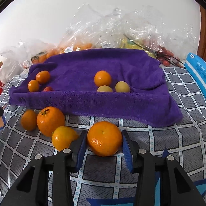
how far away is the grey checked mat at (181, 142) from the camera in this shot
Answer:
It's roughly 9.5 centimetres from the lens.
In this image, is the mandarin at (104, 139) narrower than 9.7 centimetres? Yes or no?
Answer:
Yes
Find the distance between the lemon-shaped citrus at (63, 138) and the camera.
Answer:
Looks like 9.8 centimetres.
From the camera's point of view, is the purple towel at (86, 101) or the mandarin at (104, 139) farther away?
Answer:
It's the purple towel.
